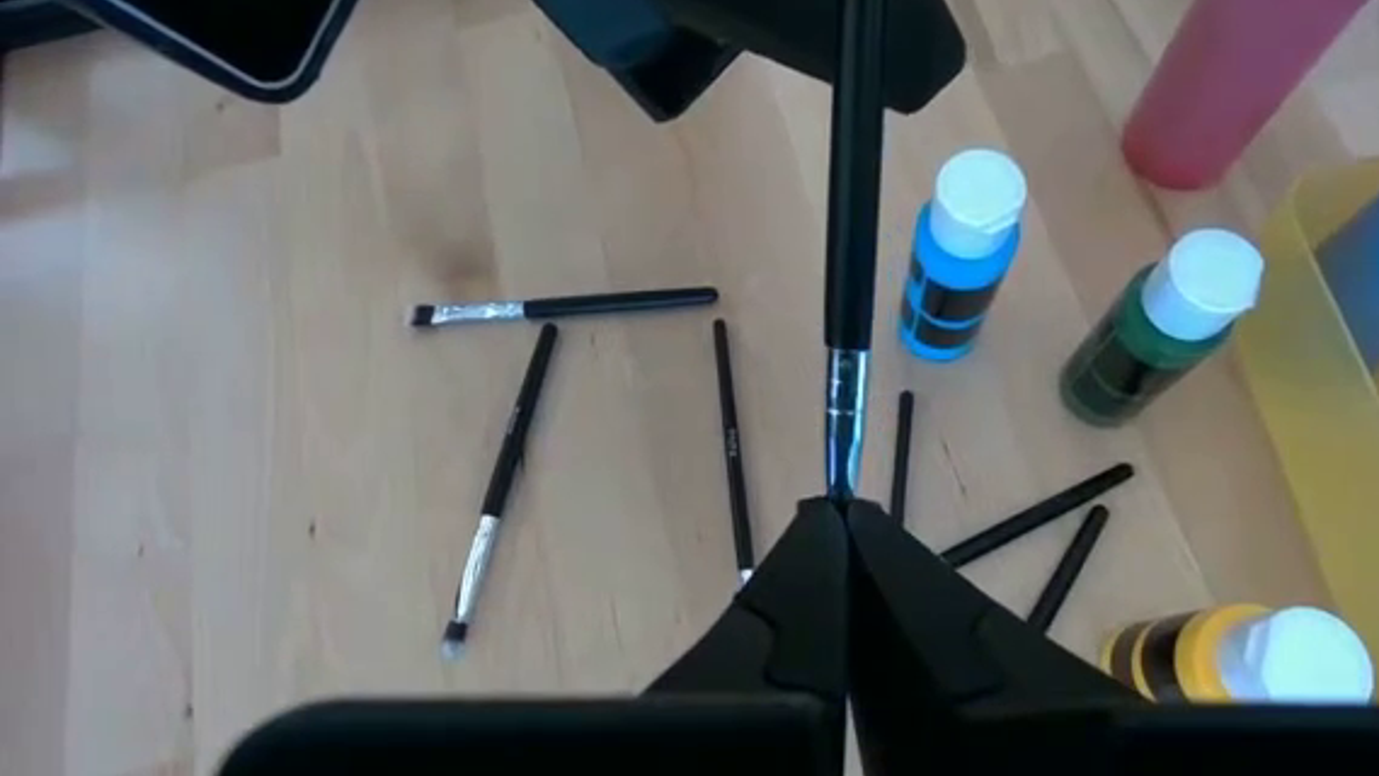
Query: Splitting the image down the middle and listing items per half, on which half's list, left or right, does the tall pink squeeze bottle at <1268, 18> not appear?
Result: left
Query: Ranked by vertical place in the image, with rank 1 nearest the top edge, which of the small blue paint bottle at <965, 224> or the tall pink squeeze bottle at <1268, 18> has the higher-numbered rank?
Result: the small blue paint bottle
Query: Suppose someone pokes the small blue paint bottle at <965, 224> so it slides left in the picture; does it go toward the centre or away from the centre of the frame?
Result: toward the centre
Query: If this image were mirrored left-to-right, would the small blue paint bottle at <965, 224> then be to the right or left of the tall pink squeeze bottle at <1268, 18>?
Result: right
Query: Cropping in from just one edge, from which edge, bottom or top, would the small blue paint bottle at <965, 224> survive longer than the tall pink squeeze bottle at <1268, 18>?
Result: top
